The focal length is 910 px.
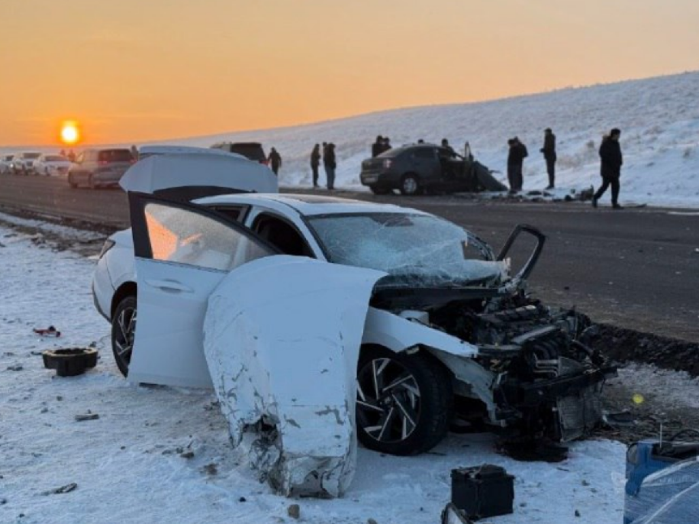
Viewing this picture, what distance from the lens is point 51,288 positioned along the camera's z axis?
1147 cm

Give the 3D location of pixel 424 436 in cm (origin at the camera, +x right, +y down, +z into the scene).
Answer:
(41, 96, 502)

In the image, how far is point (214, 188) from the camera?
8.74 m

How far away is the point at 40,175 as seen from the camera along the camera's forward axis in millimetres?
61854

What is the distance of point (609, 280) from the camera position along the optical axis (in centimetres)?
1120

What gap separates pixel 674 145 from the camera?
1486 inches

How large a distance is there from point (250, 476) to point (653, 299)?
6.27 metres

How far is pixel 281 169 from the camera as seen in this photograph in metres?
63.3

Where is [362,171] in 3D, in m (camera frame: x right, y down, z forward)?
(0.43, -3.02, 30.23)

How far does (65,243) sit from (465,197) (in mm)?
13961

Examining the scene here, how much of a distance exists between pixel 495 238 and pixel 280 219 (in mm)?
10020

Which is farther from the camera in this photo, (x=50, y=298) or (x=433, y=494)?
(x=50, y=298)

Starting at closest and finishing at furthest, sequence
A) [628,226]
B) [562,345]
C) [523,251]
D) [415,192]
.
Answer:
[562,345] < [523,251] < [628,226] < [415,192]

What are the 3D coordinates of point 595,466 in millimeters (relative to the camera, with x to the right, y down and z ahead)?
(1340, 1119, 4962)

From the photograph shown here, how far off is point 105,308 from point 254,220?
1.83m

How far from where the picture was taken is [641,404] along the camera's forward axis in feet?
20.6

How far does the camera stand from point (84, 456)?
521 cm

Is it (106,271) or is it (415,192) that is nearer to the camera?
(106,271)

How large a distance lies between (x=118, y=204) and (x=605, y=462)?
24.0m

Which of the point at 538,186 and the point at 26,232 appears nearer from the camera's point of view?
the point at 26,232

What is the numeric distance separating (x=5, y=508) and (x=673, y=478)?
10.3ft

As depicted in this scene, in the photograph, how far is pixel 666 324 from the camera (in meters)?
8.37

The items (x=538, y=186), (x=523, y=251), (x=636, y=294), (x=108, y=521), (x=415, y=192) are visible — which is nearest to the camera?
(x=108, y=521)
